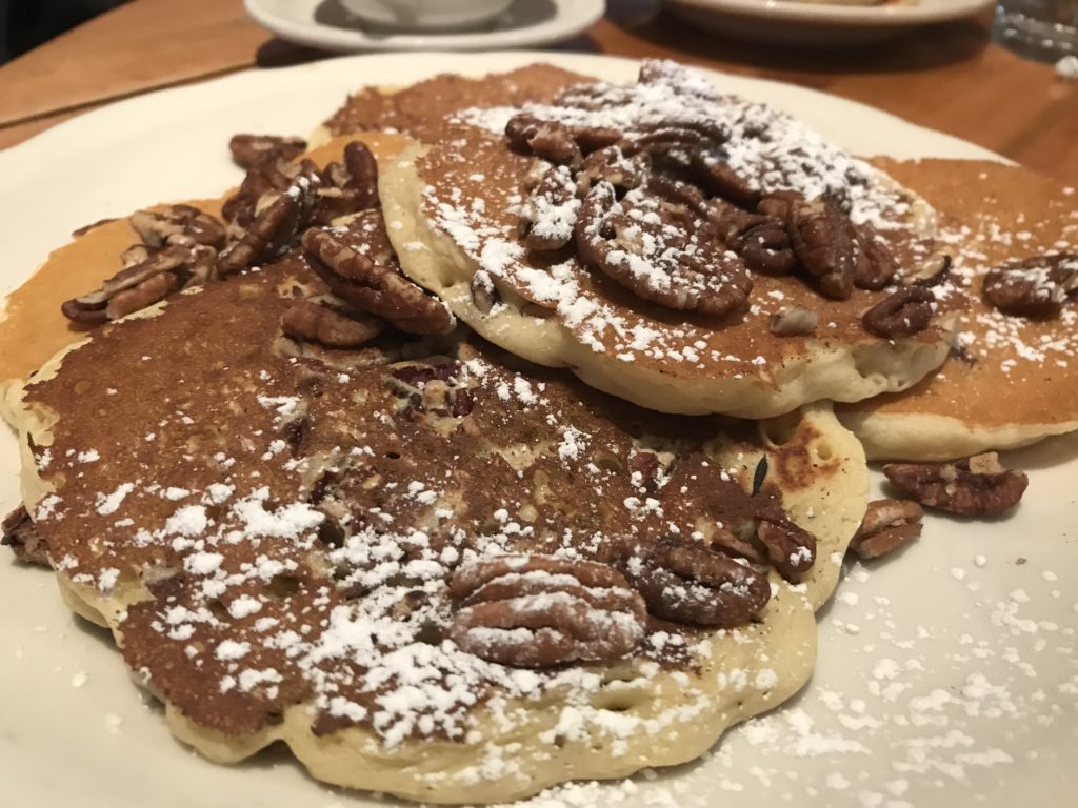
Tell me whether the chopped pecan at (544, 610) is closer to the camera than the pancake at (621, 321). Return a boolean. true
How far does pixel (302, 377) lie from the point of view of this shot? About 10.1 in from the camera.
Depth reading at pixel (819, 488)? The camera is 10.1 in from pixel (819, 488).
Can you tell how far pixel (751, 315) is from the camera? Roughly 10.5 in.
